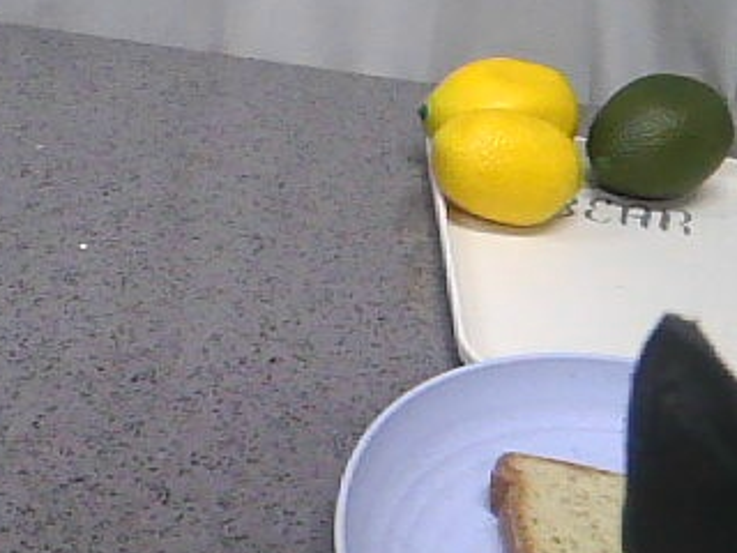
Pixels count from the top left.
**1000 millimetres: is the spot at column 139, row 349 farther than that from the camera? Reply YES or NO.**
NO

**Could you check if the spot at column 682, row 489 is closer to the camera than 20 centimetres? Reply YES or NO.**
YES

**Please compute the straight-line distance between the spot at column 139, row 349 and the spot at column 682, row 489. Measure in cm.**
35.8

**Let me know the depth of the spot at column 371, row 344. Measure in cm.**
46.8

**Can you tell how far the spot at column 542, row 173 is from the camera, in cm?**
55.0

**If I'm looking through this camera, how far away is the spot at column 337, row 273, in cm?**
51.3

